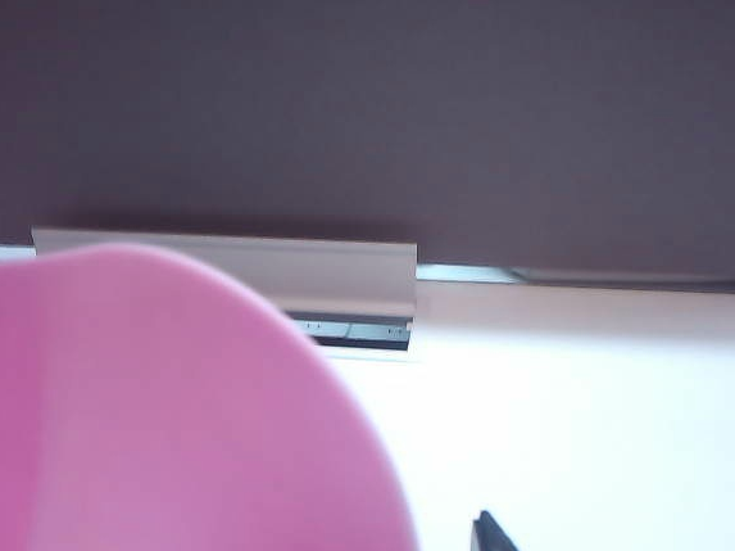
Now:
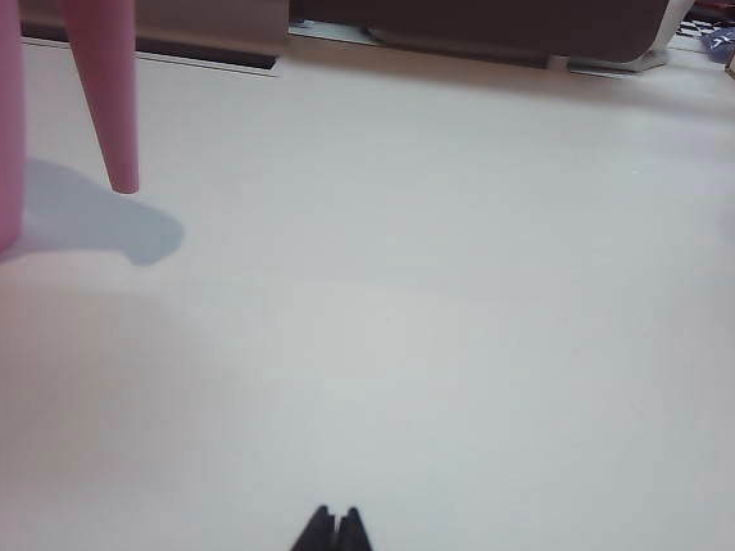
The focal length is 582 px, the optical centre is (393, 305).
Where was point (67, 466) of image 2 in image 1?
out of view
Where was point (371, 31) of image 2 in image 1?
[516, 270]
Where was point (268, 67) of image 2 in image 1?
[403, 346]
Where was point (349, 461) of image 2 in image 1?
out of view
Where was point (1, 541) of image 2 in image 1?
out of view
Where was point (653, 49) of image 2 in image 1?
out of view
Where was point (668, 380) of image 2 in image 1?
out of view
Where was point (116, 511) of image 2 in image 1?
out of view
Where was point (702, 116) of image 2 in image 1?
out of view
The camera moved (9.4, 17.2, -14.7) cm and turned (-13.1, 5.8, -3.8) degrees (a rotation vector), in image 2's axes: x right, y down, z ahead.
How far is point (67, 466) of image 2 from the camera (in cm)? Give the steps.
Same point in image 1: out of view, so can't triangulate
Depth by eye: about 22.6 cm
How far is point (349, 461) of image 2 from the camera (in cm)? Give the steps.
Same point in image 1: out of view, so can't triangulate
Depth by eye: about 24.2 cm
